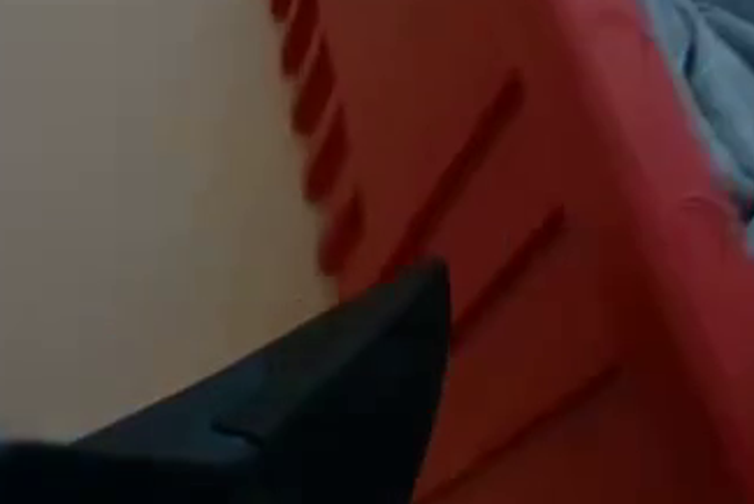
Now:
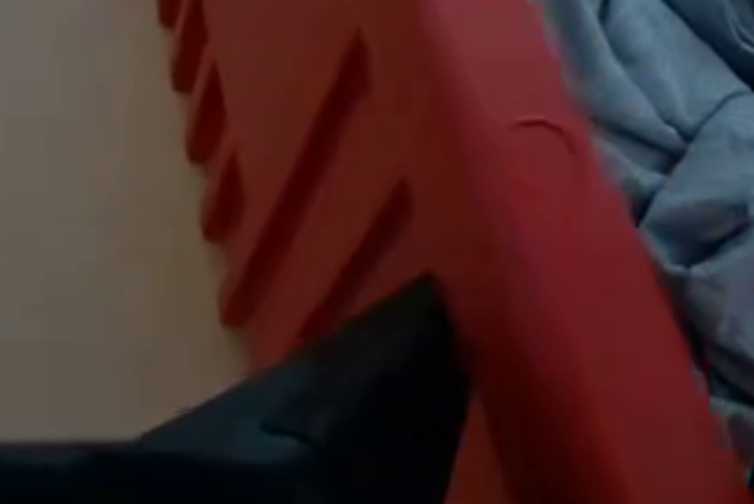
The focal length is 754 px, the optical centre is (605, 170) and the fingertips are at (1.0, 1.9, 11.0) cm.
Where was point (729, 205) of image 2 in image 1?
out of view
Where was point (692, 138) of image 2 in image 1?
out of view
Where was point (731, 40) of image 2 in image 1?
out of view
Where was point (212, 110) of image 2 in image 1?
[334, 150]
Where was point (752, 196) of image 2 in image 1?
out of view
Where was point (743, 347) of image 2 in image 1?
out of view
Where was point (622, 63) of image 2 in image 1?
[708, 118]
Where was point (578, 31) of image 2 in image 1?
[673, 87]
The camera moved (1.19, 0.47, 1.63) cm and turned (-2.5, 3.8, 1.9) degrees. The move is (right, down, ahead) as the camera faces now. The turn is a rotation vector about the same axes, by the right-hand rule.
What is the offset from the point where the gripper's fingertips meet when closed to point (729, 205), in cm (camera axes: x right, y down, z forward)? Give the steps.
Match in image 1: out of view, so can't triangulate
Estimated depth ≈ 26.0 cm
Right of the camera = (x − centre x) × depth / focal length = (729 − 605) × 26.0 / 754 = 4.3 cm
Down from the camera = (y − centre y) × depth / focal length = (205 − 170) × 26.0 / 754 = 1.2 cm
Offset = (right, down, depth) − fingertips = (4.3, 1.2, 26.0) − (1.0, 1.9, 11.0) = (3.3, -0.7, 15.0) cm
Between the fingers? no
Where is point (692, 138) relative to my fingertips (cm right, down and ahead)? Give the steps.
Match in image 1: out of view, so can't triangulate
Estimated depth ≈ 26.8 cm
Right of the camera = (x − centre x) × depth / focal length = (692 − 605) × 26.8 / 754 = 3.1 cm
Down from the camera = (y − centre y) × depth / focal length = (138 − 170) × 26.8 / 754 = -1.1 cm
Offset = (right, down, depth) − fingertips = (3.1, -1.1, 26.8) − (1.0, 1.9, 11.0) = (2.1, -3.0, 15.8) cm
Between the fingers? no
